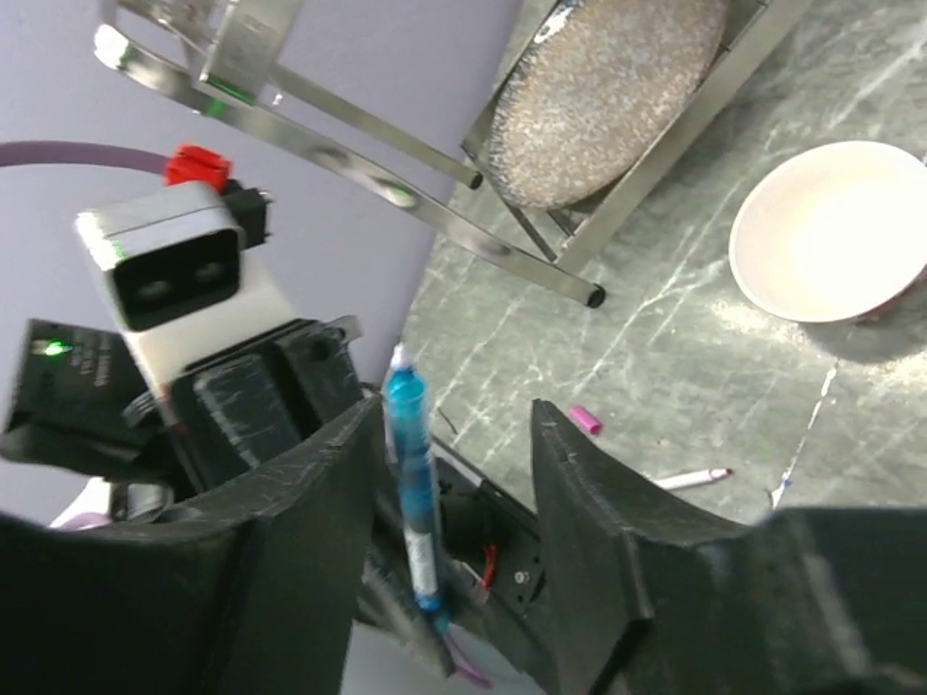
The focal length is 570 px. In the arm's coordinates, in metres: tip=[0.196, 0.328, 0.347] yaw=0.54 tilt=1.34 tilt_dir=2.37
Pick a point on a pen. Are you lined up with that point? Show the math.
Pen: at (410, 493)
Spot straight below the gripper: (856, 494)
Gap right in the picture ≈ -0.008 m
Gap up in the picture ≈ -0.020 m
Picture right, in the arm's axes = (cos(yaw), sin(yaw)) = (cos(0.54), sin(0.54)) = (0.858, 0.514)
Picture up, in the arm's axes = (-sin(yaw), cos(yaw)) = (-0.514, 0.858)
Move = gap right × picture right + gap up × picture up = -0.008 × (0.858, 0.514) + (-0.020) × (-0.514, 0.858) = (0.003, -0.021) m
New position = tip + move = (0.196, 0.328) + (0.003, -0.021) = (0.199, 0.307) m
Distance to move = √(0.003² + (-0.021)²) = 0.021 m
Lined up (within 0.02 m)? 0.021 ≥ 0.02, so no
